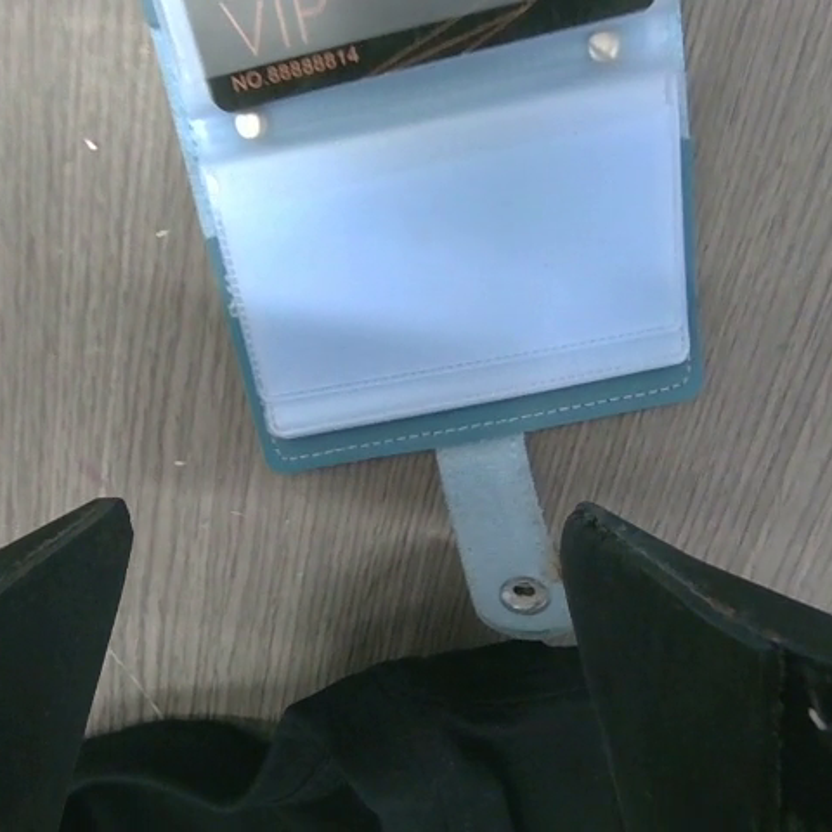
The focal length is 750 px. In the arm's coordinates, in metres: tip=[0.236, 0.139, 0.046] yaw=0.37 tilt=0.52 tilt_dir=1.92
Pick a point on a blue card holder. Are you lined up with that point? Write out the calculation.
Blue card holder: pixel (446, 212)
Going straight down, the gripper lands at: (338, 459)
Gap right in the picture ≈ 0.023 m
Gap up in the picture ≈ 0.056 m
Picture right, in the arm's axes = (cos(yaw), sin(yaw)) = (cos(0.37), sin(0.37)) = (0.932, 0.362)
Picture up, in the arm's axes = (-sin(yaw), cos(yaw)) = (-0.362, 0.932)
Move = gap right × picture right + gap up × picture up = 0.023 × (0.932, 0.362) + 0.056 × (-0.362, 0.932) = (0.001, 0.061) m
Target = tip + move = (0.236, 0.139) + (0.001, 0.061) = (0.237, 0.200) m
Distance to move = √(0.001² + 0.061²) = 0.061 m
Lined up (within 0.02 m)? 0.061 ≥ 0.02, so no
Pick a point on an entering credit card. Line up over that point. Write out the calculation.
Entering credit card: pixel (283, 47)
Going straight down, the gripper lands at: (338, 459)
Gap right in the picture ≈ -0.009 m
Gap up in the picture ≈ 0.086 m
Picture right, in the arm's axes = (cos(yaw), sin(yaw)) = (cos(0.37), sin(0.37)) = (0.932, 0.362)
Picture up, in the arm's axes = (-sin(yaw), cos(yaw)) = (-0.362, 0.932)
Move = gap right × picture right + gap up × picture up = -0.009 × (0.932, 0.362) + 0.086 × (-0.362, 0.932) = (-0.040, 0.077) m
Target = tip + move = (0.236, 0.139) + (-0.040, 0.077) = (0.196, 0.216) m
Distance to move = √((-0.040)² + 0.077²) = 0.087 m
Lined up already (within 0.02 m)? 0.087 ≥ 0.02, so no
